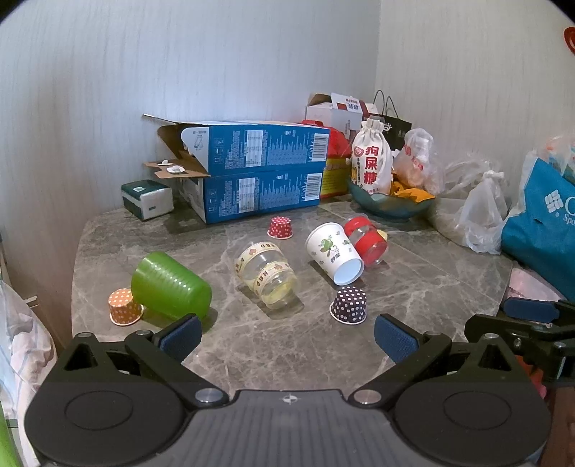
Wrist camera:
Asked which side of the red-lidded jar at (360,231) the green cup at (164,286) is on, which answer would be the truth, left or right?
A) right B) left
B) left
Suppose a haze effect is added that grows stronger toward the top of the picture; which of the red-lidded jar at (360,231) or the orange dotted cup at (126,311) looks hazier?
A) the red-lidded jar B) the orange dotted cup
A) the red-lidded jar
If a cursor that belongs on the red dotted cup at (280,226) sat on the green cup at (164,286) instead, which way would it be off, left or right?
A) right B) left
B) left
